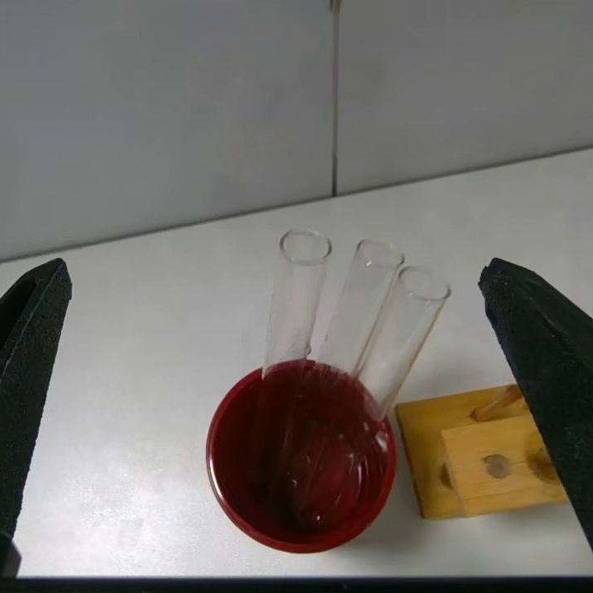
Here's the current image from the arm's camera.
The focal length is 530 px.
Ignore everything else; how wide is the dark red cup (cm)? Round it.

8 cm

